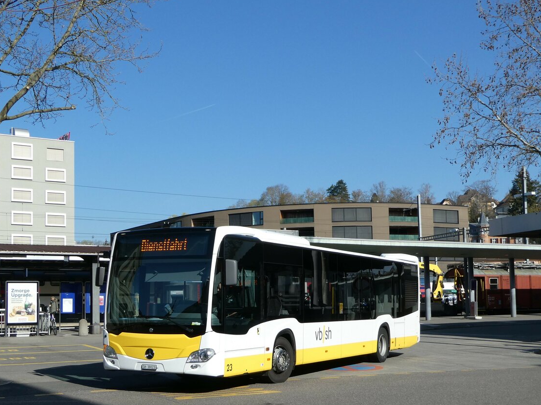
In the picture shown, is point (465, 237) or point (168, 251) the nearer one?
point (168, 251)

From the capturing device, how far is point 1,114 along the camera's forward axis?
1347cm

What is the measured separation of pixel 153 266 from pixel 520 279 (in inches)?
1852

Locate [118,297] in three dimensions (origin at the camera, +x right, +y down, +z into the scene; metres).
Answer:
(-2.79, 1.76, 12.15)

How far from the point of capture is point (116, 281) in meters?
12.3

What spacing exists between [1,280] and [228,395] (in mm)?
23652

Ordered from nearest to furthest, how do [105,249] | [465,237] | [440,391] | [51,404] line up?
[51,404] < [440,391] < [105,249] < [465,237]

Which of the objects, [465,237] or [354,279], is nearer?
[354,279]

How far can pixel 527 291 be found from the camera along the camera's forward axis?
53.3 m

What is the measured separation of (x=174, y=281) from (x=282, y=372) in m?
3.23

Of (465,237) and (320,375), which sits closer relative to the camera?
(320,375)

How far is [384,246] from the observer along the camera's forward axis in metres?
35.1

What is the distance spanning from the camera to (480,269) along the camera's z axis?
53.8 m

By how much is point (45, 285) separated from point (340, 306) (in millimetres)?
22531

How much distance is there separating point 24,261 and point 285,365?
20.8 m

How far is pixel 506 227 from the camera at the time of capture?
27.3m

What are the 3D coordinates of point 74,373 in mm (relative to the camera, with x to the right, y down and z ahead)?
(-4473, 3898, 15059)

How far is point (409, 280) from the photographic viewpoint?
2006 centimetres

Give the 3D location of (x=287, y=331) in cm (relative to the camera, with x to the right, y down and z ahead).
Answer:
(35, 264, 1339)

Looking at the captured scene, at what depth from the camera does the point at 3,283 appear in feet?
106

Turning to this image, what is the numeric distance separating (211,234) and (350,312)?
18.9ft

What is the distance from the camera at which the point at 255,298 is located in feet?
40.9

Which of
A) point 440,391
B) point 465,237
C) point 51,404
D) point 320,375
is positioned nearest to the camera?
point 51,404
